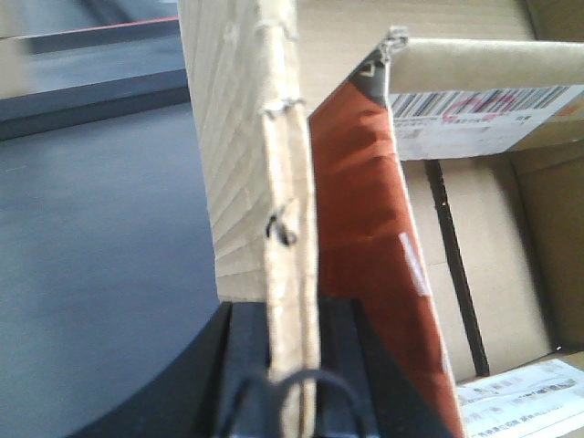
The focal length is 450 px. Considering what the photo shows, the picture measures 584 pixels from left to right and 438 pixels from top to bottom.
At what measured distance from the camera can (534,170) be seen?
30.8cm

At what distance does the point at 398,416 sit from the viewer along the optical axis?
0.225ft

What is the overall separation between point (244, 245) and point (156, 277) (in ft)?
1.70

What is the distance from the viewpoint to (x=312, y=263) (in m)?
0.09

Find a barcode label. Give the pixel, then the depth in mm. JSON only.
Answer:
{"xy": [474, 104], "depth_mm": 223}

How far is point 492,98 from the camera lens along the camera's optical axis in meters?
0.22

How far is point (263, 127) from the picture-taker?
0.286 feet

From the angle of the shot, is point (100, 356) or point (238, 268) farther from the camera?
point (100, 356)

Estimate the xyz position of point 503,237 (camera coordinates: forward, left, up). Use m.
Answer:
(0.301, -0.147, -0.026)

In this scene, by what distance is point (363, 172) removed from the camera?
15.0 cm

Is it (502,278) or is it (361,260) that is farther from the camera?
(502,278)

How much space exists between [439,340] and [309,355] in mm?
62

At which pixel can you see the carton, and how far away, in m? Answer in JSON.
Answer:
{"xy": [493, 229], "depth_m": 0.300}

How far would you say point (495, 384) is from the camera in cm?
25.8

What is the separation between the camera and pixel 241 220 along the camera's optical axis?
4.96 inches

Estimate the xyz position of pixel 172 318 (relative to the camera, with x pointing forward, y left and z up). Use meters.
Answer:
(0.576, 0.140, -0.153)

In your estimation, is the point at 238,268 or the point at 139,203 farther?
the point at 139,203

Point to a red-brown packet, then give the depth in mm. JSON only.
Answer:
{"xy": [365, 229], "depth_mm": 151}

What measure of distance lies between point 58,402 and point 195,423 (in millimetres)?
515

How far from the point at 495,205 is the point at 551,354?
0.349 feet
